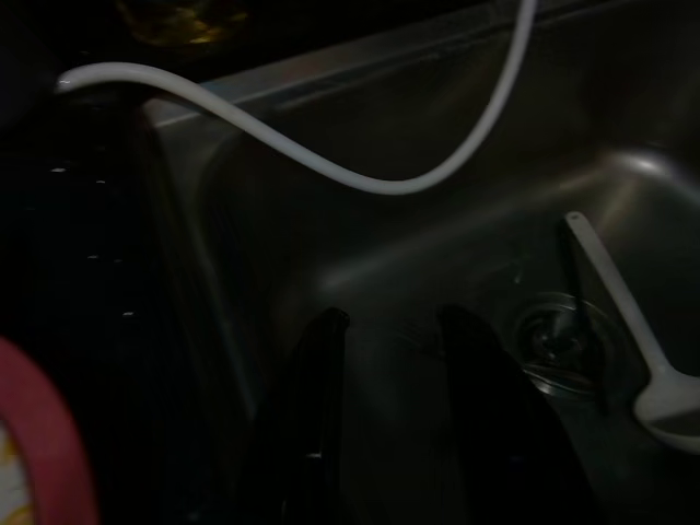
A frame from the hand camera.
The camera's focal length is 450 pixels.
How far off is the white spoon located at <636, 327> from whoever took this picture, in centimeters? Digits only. 37.7
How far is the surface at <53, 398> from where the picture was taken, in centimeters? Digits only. 12.6
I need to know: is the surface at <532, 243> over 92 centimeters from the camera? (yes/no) no
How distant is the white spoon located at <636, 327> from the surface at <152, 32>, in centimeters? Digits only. 43.3
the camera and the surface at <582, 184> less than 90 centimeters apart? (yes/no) yes
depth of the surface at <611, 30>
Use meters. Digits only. 0.358
